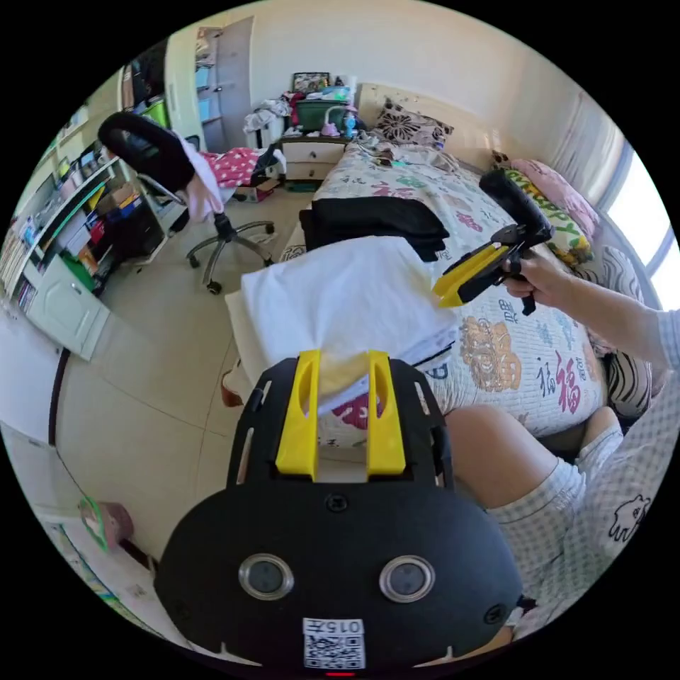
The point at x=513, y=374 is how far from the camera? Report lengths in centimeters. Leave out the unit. 44.4
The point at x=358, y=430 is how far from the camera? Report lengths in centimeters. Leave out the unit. 37.6
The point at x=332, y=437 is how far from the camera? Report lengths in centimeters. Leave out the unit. 38.0
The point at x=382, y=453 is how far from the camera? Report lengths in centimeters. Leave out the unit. 6.5
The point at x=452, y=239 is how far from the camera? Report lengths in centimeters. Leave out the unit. 63.6
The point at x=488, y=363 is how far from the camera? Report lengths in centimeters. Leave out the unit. 44.7
